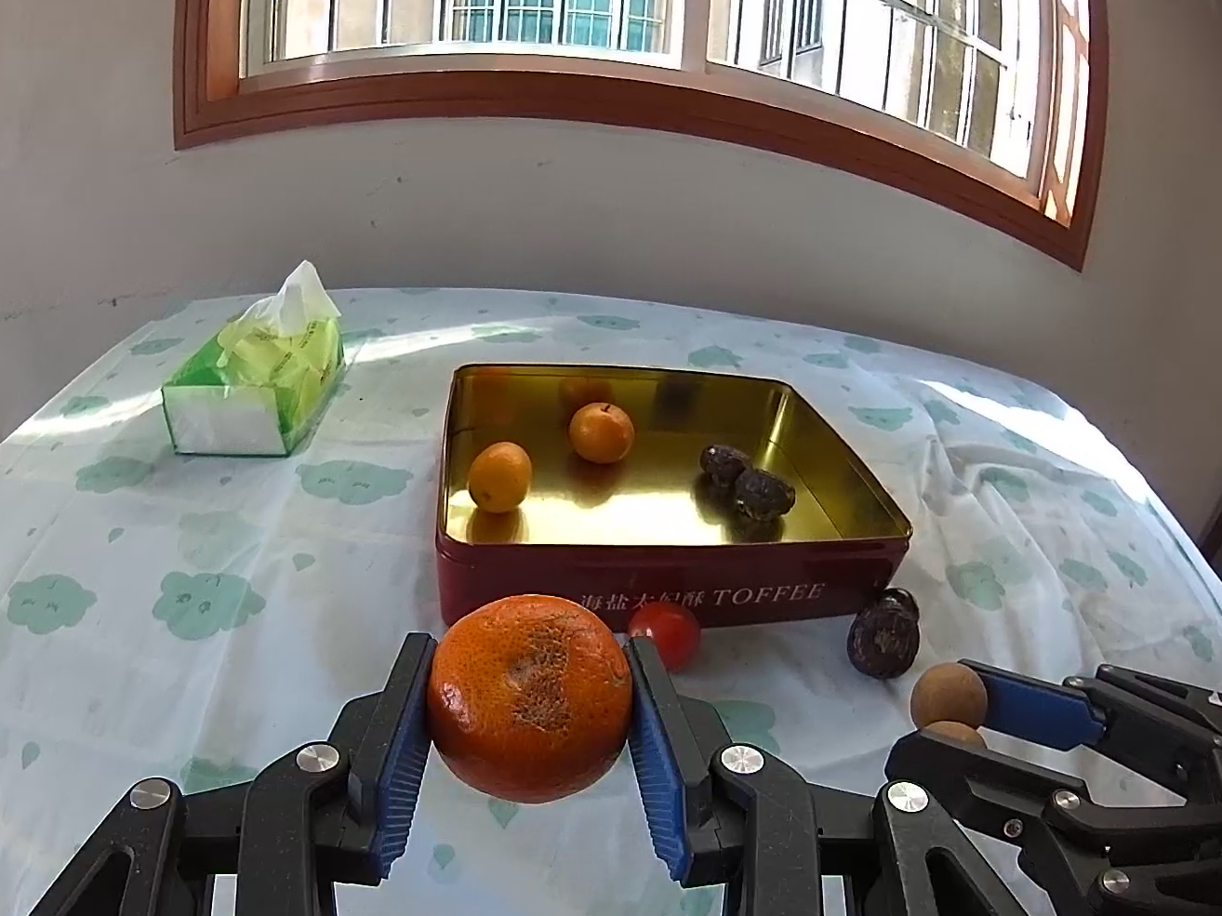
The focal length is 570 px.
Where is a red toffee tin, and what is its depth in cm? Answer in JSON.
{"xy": [672, 589], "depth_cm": 23.9}
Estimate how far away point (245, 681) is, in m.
0.212
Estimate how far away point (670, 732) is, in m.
0.086
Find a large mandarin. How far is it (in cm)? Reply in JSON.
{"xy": [529, 697], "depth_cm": 9.4}
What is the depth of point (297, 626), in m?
0.240
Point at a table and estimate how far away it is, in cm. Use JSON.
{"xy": [59, 541], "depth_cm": 26.5}
